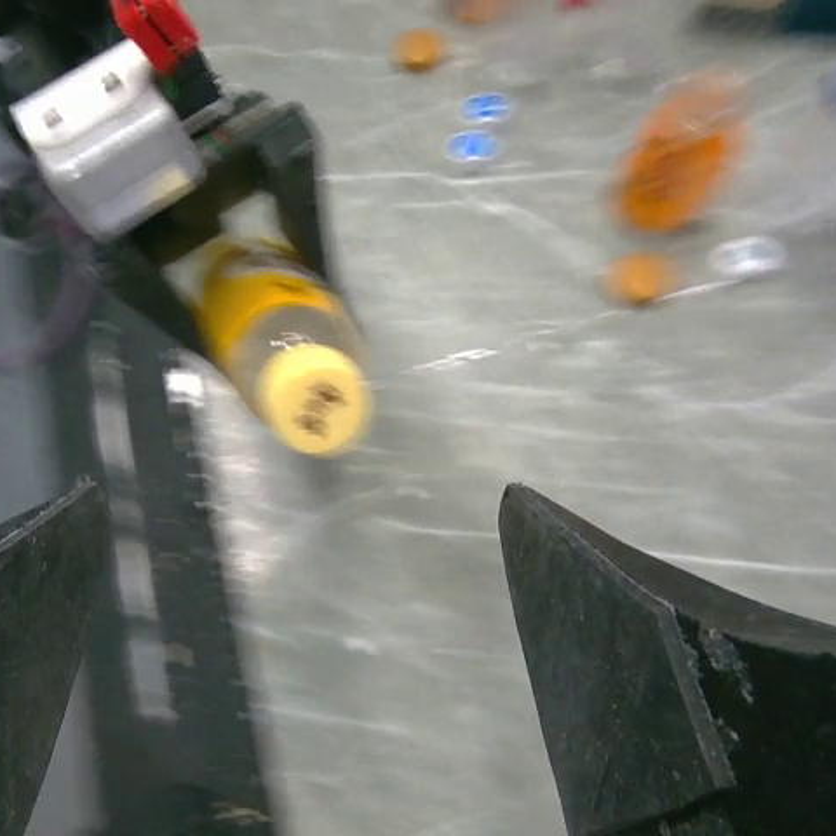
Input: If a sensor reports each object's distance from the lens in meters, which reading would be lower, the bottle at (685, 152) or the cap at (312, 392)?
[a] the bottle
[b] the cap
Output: b
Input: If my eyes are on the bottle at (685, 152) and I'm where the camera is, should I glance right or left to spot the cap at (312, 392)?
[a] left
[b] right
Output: a
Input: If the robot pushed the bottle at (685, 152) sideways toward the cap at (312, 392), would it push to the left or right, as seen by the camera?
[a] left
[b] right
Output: a
